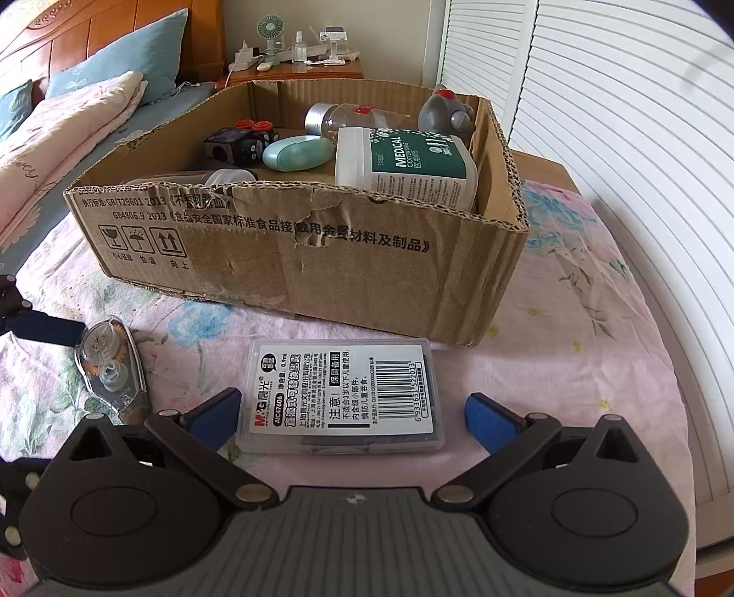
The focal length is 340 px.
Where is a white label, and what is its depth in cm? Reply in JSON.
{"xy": [341, 394], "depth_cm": 14.6}
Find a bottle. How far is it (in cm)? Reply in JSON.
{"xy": [340, 118], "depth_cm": 25.0}
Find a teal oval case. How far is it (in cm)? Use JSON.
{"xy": [298, 154], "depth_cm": 23.9}
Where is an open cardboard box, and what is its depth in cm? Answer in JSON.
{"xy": [322, 261], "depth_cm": 14.3}
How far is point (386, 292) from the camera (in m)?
0.148
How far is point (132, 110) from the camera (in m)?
0.730
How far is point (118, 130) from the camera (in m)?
0.681
